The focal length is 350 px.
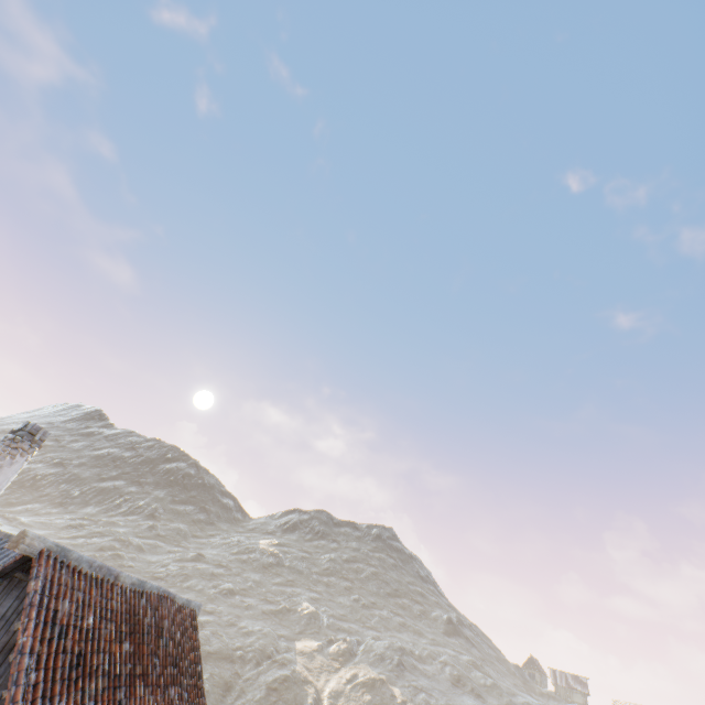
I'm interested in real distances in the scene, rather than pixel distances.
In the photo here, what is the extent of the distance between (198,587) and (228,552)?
2071 cm

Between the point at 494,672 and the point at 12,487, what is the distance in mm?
104461

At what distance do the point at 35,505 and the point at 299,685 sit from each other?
7068 cm

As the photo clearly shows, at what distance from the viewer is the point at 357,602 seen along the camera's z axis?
230 ft

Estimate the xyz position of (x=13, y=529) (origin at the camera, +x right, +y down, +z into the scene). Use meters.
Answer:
(-53.09, 27.71, 55.25)

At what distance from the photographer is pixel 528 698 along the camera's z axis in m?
56.8

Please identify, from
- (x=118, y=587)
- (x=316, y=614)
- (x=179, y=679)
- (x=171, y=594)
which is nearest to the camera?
(x=118, y=587)

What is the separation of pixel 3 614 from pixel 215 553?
78784mm

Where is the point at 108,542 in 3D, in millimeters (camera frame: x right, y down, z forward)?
(-41466, 32293, 59906)

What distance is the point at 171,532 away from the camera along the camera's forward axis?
7644cm

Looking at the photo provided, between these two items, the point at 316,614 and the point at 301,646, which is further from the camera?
the point at 316,614

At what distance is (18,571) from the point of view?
21.2 feet

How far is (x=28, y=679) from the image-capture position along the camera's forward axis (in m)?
5.44

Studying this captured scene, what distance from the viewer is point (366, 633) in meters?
57.9

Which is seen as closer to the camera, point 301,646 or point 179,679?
point 179,679

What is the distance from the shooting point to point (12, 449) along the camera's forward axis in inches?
317

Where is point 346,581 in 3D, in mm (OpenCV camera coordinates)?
(-1363, 51429, 79312)

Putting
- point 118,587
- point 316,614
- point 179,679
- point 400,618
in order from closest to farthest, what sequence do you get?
point 118,587 < point 179,679 < point 316,614 < point 400,618

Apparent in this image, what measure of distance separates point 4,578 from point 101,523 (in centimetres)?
8142

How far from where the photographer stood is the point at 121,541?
6188 cm

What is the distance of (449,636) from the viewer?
72125 millimetres

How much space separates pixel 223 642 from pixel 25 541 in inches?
1835

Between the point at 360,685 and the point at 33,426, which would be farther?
the point at 360,685
